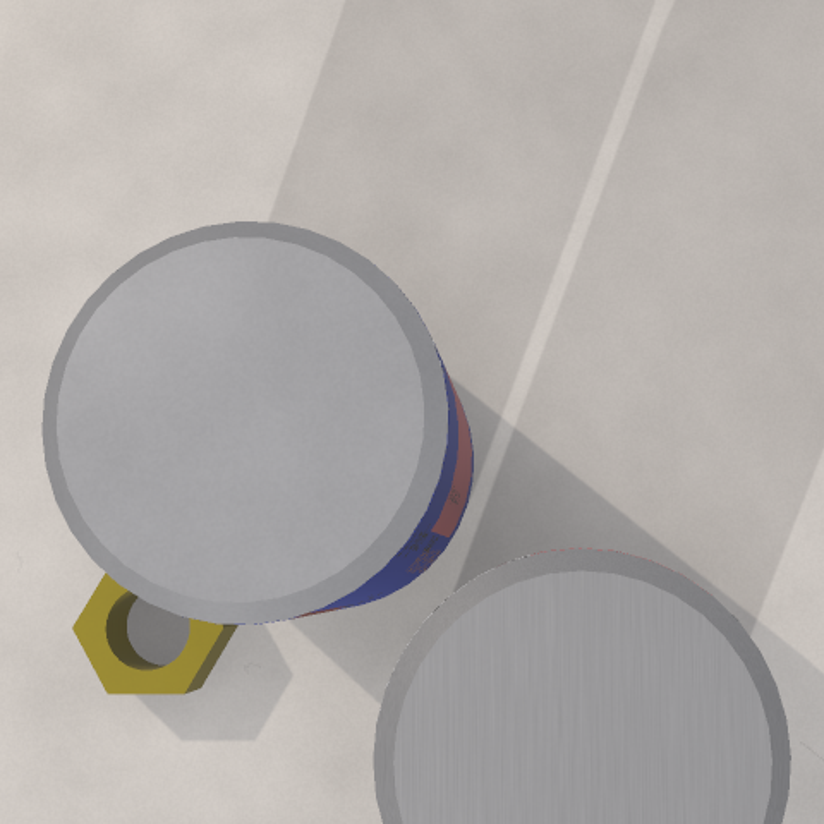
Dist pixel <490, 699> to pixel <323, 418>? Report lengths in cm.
5.8 centimeters
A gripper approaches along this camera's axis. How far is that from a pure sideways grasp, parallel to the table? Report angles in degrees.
82°
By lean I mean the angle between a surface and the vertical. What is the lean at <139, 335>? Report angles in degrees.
90°
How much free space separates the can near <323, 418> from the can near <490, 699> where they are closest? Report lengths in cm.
1.2 centimeters
